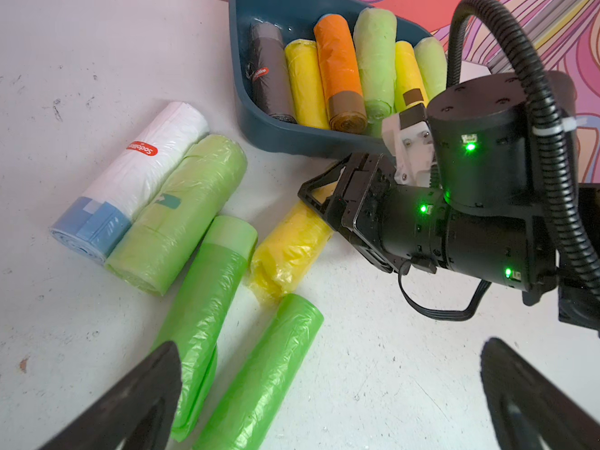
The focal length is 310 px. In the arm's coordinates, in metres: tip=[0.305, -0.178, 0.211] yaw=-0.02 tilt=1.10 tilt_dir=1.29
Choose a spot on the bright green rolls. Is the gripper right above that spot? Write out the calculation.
Bright green rolls: at (262, 372)
Where the gripper would land: (218, 382)
Error right in the image ≈ 0.025 m
Error up in the image ≈ 0.004 m
Image right, in the arm's axes = (cos(yaw), sin(yaw)) = (cos(-0.02), sin(-0.02)) = (1.000, -0.020)
Image up, in the arm's axes = (-sin(yaw), cos(yaw)) = (0.020, 1.000)
Move = error right × image right + error up × image up = 0.025 × (1.000, -0.020) + 0.004 × (0.020, 1.000) = (0.025, 0.004) m
New position = tip + move = (0.305, -0.178) + (0.025, 0.004) = (0.330, -0.174) m
Length of the move = √(0.025² + 0.004²) = 0.025 m
Lined up (within 0.02 m)? 0.025 ≥ 0.02, so no
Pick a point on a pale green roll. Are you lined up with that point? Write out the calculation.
Pale green roll: at (179, 207)
Where the gripper would land: (218, 382)
Error right in the image ≈ -0.059 m
Error up in the image ≈ 0.109 m
Image right, in the arm's axes = (cos(yaw), sin(yaw)) = (cos(-0.02), sin(-0.02)) = (1.000, -0.020)
Image up, in the arm's axes = (-sin(yaw), cos(yaw)) = (0.020, 1.000)
Move = error right × image right + error up × image up = -0.059 × (1.000, -0.020) + 0.109 × (0.020, 1.000) = (-0.057, 0.110) m
New position = tip + move = (0.305, -0.178) + (-0.057, 0.110) = (0.248, -0.068) m
Length of the move = √((-0.057)² + 0.110²) = 0.124 m
Lined up (within 0.02 m)? 0.124 ≥ 0.02, so no
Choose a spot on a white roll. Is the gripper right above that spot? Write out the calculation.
White roll: at (144, 173)
Where the gripper would land: (218, 382)
Error right in the image ≈ -0.092 m
Error up in the image ≈ 0.136 m
Image right, in the arm's axes = (cos(yaw), sin(yaw)) = (cos(-0.02), sin(-0.02)) = (1.000, -0.020)
Image up, in the arm's axes = (-sin(yaw), cos(yaw)) = (0.020, 1.000)
Move = error right × image right + error up × image up = -0.092 × (1.000, -0.020) + 0.136 × (0.020, 1.000) = (-0.089, 0.138) m
New position = tip + move = (0.305, -0.178) + (-0.089, 0.138) = (0.216, -0.040) m
Length of the move = √((-0.089)² + 0.138²) = 0.164 m
Lined up (within 0.02 m)? 0.164 ≥ 0.02, so no
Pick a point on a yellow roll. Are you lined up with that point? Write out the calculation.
Yellow roll: at (291, 248)
Where the gripper would land: (218, 382)
Error right in the image ≈ 0.035 m
Error up in the image ≈ 0.093 m
Image right, in the arm's axes = (cos(yaw), sin(yaw)) = (cos(-0.02), sin(-0.02)) = (1.000, -0.020)
Image up, in the arm's axes = (-sin(yaw), cos(yaw)) = (0.020, 1.000)
Move = error right × image right + error up × image up = 0.035 × (1.000, -0.020) + 0.093 × (0.020, 1.000) = (0.037, 0.092) m
New position = tip + move = (0.305, -0.178) + (0.037, 0.092) = (0.342, -0.086) m
Length of the move = √(0.037² + 0.092²) = 0.099 m
Lined up (within 0.02 m)? 0.099 ≥ 0.02, so no
